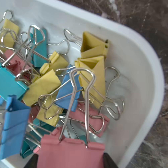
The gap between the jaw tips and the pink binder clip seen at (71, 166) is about 1.6 cm.
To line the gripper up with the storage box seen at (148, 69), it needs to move 5.7 cm to the right.
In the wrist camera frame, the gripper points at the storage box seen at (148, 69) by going up.
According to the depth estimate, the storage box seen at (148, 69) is 8.1 cm from the camera.
